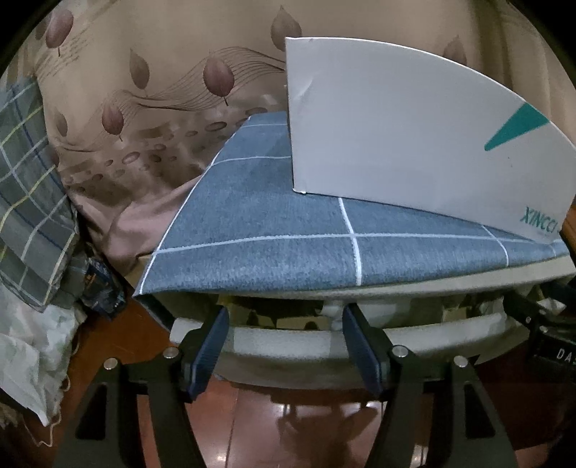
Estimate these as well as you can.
[INFO] front-most of the surface at (415, 360), the ajar drawer near (288, 344): the surface at (415, 360)
[INFO] sensor-to-surface at (304, 270) distance: 11 cm
[INFO] the surface at (121, 108) z-depth: 32 cm
[INFO] the ajar drawer near (288, 344) → the surface at (253, 354) length: 2 cm
[INFO] the surface at (117, 171) z-depth: 42 cm
